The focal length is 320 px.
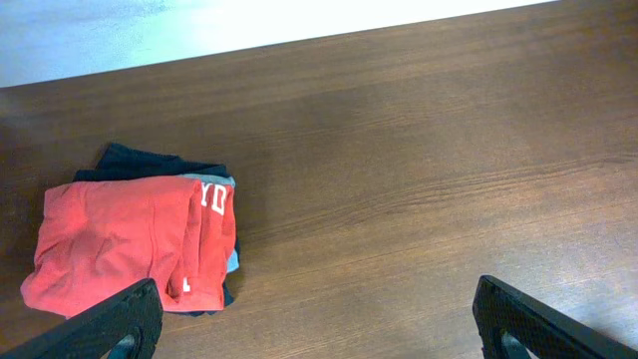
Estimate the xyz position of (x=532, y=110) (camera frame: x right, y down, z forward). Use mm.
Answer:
(429, -141, 647)

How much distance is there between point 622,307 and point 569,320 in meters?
0.640

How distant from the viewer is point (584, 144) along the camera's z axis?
62.1cm

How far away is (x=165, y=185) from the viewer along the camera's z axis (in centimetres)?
44.0

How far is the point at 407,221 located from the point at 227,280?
1.020 feet

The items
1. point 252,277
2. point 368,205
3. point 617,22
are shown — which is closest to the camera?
point 252,277

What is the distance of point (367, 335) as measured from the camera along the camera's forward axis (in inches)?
19.15

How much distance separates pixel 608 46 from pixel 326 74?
0.638m

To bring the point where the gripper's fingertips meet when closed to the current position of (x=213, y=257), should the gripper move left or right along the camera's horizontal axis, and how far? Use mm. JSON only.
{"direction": "left", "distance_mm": 136}

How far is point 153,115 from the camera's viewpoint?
24.59 inches

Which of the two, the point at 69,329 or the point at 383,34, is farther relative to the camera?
the point at 383,34

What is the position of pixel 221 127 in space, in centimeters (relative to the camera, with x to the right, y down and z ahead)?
(-18.7, -10.1, 61.7)

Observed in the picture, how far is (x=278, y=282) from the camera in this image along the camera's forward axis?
0.513 meters

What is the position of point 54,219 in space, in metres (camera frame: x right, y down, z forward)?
(-0.348, 0.052, 0.419)

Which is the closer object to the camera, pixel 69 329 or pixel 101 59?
pixel 69 329

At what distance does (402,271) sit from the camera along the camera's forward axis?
523mm

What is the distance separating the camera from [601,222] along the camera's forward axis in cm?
56.2

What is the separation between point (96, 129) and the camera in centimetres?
61.0

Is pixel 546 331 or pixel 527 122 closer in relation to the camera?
pixel 546 331

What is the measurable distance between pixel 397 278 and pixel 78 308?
0.441 m

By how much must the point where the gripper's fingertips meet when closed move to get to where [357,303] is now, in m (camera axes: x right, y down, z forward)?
(0.059, 0.159, 0.408)

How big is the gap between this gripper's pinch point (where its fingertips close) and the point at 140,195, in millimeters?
409

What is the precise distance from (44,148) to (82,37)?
0.215 m

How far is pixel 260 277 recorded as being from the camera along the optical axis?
515 mm

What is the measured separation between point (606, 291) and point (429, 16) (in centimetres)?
62.7

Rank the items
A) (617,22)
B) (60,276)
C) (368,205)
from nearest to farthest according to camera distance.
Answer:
(60,276) → (368,205) → (617,22)

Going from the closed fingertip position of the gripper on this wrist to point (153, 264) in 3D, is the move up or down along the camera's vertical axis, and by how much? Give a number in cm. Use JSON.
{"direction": "down", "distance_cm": 7.3}
